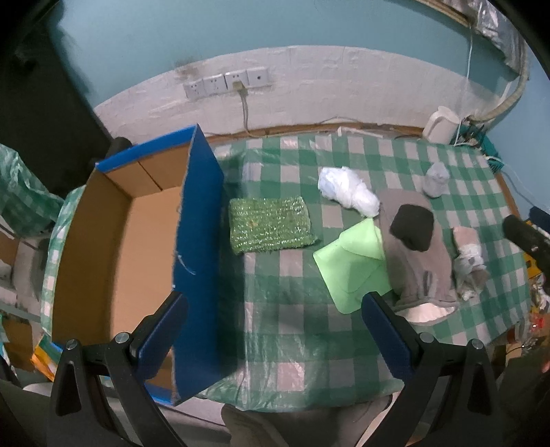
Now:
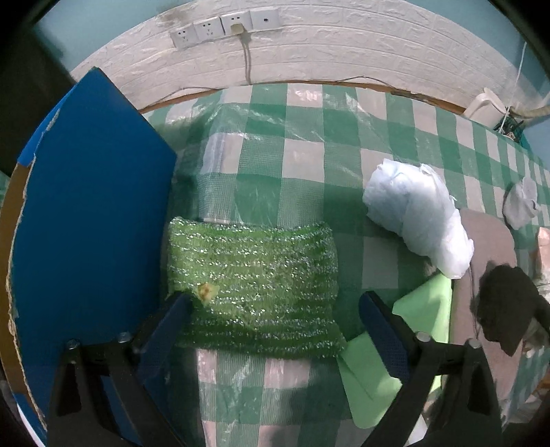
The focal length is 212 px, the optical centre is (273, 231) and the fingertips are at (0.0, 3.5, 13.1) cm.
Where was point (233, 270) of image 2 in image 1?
[263, 214]
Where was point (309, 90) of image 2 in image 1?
[291, 139]
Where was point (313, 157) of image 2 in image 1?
[294, 172]
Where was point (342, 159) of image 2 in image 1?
[308, 172]
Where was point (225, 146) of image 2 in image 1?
[253, 169]
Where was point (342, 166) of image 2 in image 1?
[309, 175]
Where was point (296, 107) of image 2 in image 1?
[285, 150]
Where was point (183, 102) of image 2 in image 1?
[222, 146]
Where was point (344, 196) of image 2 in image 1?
[310, 188]
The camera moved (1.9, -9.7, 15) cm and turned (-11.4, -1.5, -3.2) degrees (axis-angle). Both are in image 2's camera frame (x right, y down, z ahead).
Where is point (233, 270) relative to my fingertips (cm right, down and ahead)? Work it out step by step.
Match in image 1: (263, 214)
Lens distortion: small
Corrected for the turn = (263, 214) rotated by (11.4, 1.5, 3.2) degrees = (271, 170)
Shift in y = 170 - 270 = -100 px
Pixels from centre = 170 - 231 = -61 px
Depth = (focal length * move down - pixels from centre * move ahead) / shift = (212 * (-9.7) - (-61) * 15) / (-100) = (-2056.4 - (-915)) / (-100) = -1141.4 / (-100) = 11.4 cm
Right of the camera = (x - centre x) * depth / focal length = (233 - 273) * 11.4 / 212 = -2.2 cm
Down from the camera = (y - centre y) * depth / focal length = (270 - 231) * 11.4 / 212 = 2.1 cm
Offset = (right, down, depth) - fingertips = (-2.2, 2.1, 11.4) - (0.0, 3.5, 13.1) = (-2.2, -1.4, -1.7) cm
Between the fingers? maybe
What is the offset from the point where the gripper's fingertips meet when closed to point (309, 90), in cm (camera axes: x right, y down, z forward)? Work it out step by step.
Match in image 1: (291, 139)
Lens distortion: too large to triangulate
Depth by eye: about 15.0 cm
Right of the camera: about 3.1 cm
Down from the camera: about -12.2 cm
Offset = (right, down, depth) - fingertips = (3.1, -12.2, 15.0) - (0.0, 3.5, 13.1) = (3.1, -15.7, 1.9) cm
Between the fingers? no
